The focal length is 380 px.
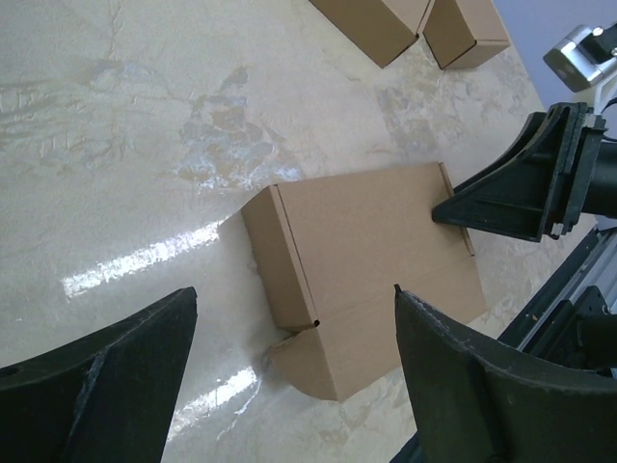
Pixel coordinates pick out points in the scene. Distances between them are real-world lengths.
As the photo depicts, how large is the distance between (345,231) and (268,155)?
97 mm

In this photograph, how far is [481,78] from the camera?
0.529 meters

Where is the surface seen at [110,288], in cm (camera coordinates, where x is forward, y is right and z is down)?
(22.0, -12.1, 3.2)

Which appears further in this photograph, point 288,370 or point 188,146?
point 188,146

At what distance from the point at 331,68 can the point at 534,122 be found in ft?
0.630

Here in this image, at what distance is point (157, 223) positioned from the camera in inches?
9.60

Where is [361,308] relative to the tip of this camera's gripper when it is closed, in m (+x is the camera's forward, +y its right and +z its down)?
(0.096, 0.038, 0.023)

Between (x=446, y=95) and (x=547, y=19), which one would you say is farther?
(x=547, y=19)

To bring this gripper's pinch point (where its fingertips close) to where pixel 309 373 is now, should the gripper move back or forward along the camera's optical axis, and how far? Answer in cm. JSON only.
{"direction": "forward", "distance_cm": 8.3}

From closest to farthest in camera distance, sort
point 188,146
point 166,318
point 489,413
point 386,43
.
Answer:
1. point 489,413
2. point 166,318
3. point 188,146
4. point 386,43

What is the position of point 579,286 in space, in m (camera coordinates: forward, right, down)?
(0.526, 0.375, 0.074)

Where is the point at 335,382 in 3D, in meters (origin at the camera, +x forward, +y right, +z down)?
(0.220, 0.012, 0.087)

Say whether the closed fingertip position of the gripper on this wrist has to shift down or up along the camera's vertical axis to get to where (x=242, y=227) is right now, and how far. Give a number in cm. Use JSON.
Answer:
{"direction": "up", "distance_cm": 3.0}

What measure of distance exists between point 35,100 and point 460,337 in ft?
0.867

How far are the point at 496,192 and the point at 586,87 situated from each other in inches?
3.75

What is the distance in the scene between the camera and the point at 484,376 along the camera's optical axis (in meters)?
0.072

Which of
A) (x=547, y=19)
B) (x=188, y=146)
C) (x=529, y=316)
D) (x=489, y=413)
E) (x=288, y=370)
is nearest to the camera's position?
(x=489, y=413)

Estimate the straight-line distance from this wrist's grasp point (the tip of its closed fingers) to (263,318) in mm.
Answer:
127

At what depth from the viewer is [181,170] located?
26.1 cm

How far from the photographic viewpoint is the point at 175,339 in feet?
0.410

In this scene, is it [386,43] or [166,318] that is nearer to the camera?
[166,318]

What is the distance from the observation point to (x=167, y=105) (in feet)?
0.878

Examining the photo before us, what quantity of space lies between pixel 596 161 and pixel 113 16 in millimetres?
360

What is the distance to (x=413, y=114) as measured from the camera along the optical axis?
1.379 ft

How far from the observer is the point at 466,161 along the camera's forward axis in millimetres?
453

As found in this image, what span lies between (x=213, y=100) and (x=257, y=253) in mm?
124

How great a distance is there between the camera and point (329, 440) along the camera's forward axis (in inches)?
10.61
